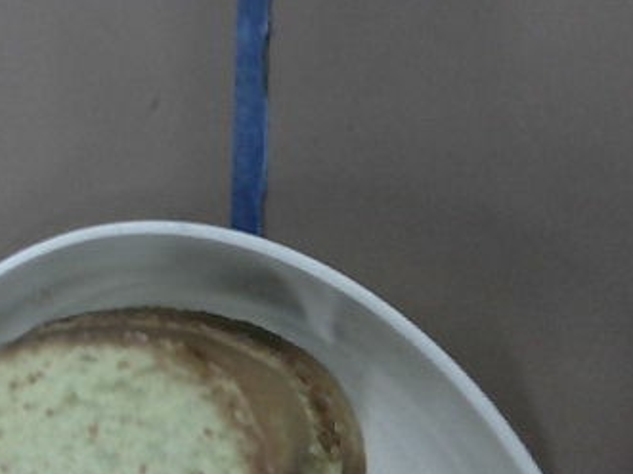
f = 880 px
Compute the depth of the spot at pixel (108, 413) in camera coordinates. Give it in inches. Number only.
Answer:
7.2
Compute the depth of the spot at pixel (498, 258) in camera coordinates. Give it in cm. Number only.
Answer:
20.8
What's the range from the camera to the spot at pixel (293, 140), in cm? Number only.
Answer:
22.5
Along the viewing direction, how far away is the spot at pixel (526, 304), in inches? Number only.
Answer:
8.1
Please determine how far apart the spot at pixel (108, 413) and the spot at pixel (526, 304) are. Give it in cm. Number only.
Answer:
9.5
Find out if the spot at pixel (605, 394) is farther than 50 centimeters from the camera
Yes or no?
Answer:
no
